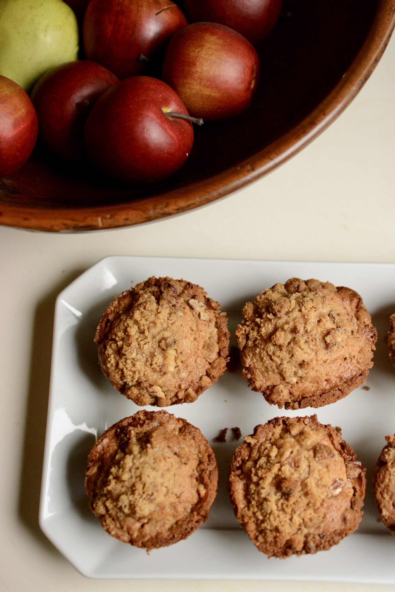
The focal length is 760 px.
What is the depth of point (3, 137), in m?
0.42
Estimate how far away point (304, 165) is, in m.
0.55
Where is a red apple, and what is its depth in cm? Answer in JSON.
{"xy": [138, 131], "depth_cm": 42.4}
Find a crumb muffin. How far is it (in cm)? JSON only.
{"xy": [306, 343], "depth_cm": 46.2}
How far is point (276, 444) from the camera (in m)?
0.46
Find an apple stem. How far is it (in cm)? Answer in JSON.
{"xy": [186, 117], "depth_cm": 43.4}
